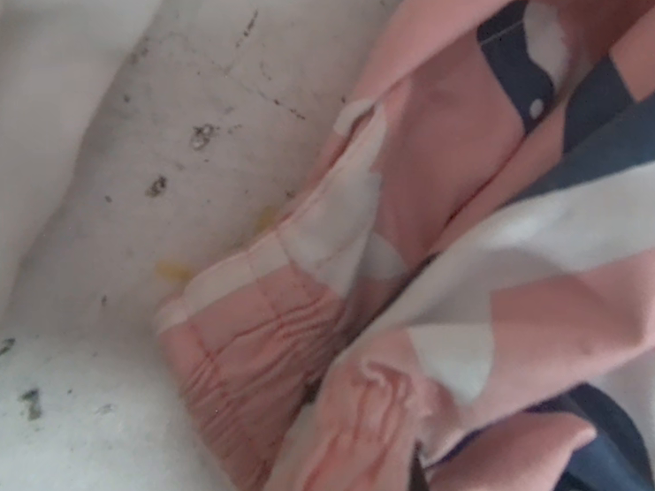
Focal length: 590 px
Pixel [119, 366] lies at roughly 118 mm from the camera.
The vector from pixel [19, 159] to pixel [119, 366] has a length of 43 mm.
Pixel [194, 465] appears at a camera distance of 130 mm.
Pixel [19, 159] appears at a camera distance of 89 mm.
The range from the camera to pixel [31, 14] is 82 mm.
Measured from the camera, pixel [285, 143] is 115 mm away.
